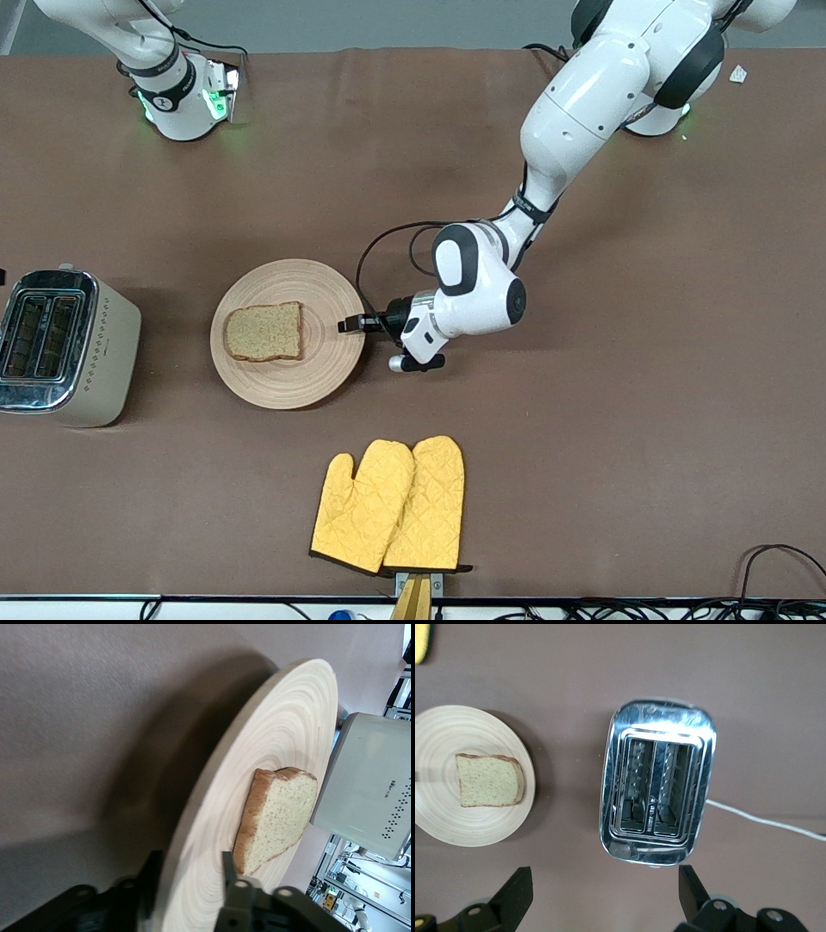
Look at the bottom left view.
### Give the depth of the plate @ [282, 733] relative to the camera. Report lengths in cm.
22.2 centimeters

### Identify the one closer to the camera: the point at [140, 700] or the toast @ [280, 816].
the point at [140, 700]

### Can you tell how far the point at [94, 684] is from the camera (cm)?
10.7 centimeters

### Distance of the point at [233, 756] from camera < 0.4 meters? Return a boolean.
true

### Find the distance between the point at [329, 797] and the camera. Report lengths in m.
0.483 meters

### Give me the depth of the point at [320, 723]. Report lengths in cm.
27.0 centimeters

